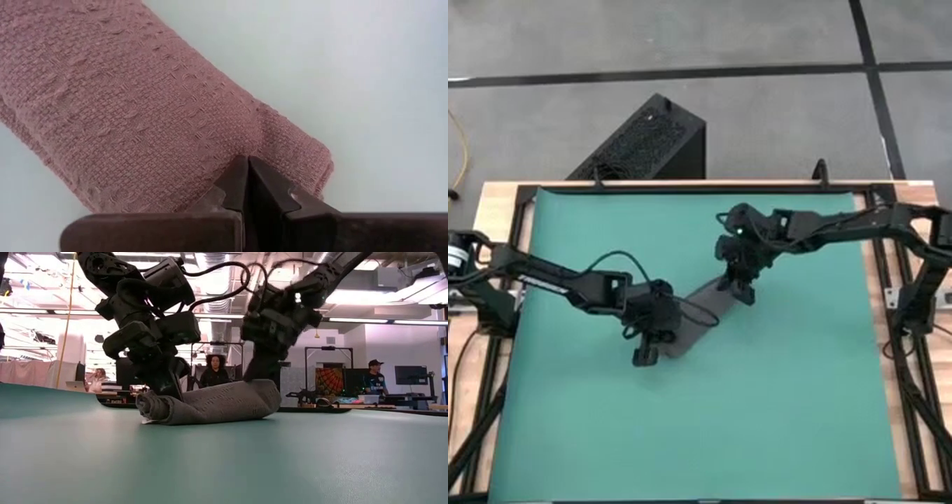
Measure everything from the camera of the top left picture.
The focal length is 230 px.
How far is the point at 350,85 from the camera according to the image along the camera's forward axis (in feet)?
0.446

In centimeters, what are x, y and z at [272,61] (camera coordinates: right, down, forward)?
(2.7, -3.9, 13.3)

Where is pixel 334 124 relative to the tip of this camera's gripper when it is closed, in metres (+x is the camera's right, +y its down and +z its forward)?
(0.053, -0.021, 0.022)

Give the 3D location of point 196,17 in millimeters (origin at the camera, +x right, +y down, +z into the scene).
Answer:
(-17, -64, 130)

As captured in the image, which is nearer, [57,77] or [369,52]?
[57,77]

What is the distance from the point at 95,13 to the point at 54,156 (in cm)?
6.7

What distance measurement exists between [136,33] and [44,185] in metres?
0.087

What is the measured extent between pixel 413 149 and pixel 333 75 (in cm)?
6.5

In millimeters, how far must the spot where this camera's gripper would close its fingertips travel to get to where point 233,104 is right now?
31

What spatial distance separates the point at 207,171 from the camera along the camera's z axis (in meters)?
0.100

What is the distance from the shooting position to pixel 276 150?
0.108m

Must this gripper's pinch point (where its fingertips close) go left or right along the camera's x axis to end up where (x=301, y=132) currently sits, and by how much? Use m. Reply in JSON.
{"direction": "right", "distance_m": 0.027}

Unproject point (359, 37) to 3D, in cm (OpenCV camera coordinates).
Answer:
(8.4, -5.7, 14.1)

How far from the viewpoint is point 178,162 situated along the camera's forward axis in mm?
98

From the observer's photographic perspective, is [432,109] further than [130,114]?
Yes

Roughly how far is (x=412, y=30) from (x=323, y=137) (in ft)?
0.316

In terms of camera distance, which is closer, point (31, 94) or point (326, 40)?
point (31, 94)

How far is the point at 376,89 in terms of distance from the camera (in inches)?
5.42

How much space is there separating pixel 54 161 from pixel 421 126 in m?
0.200

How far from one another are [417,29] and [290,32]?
8.7 cm

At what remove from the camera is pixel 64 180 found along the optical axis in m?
0.099

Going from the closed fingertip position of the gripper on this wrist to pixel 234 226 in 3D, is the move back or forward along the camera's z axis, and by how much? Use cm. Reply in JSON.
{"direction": "back", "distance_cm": 7.4}

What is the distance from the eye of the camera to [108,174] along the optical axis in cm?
9.4

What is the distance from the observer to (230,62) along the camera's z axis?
12.9 centimetres

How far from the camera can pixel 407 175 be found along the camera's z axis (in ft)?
0.434
